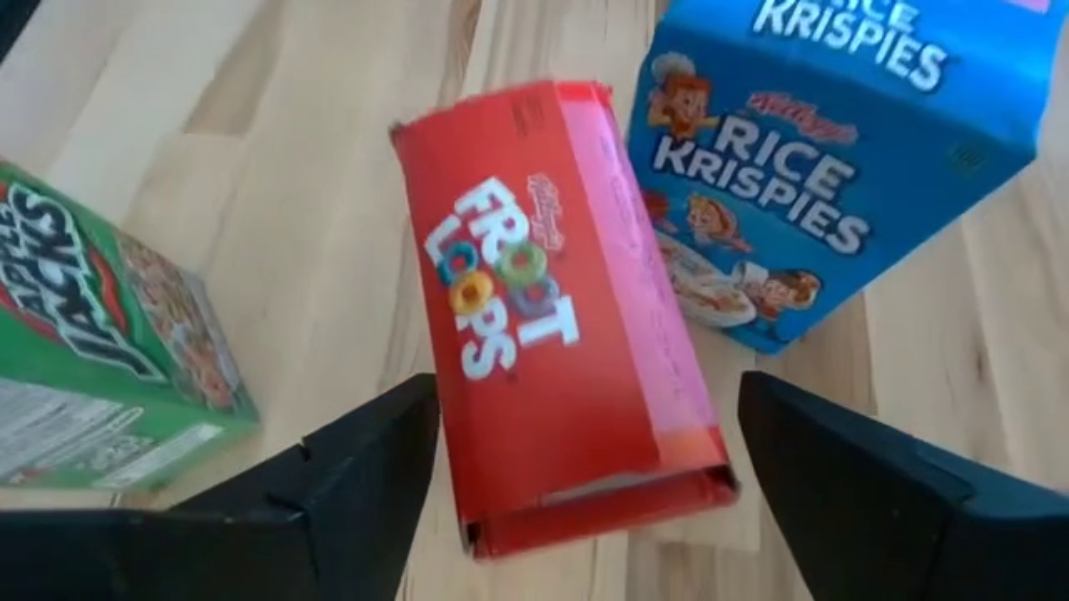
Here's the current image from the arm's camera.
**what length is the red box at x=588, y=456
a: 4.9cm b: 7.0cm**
b

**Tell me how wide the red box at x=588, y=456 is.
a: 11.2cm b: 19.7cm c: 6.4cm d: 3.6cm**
d

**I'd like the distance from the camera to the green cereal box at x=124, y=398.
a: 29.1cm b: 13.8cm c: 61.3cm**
b

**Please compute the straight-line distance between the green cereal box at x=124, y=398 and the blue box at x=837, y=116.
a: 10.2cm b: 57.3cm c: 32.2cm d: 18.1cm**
d

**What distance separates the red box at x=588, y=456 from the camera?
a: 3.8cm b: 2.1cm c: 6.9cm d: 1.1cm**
c

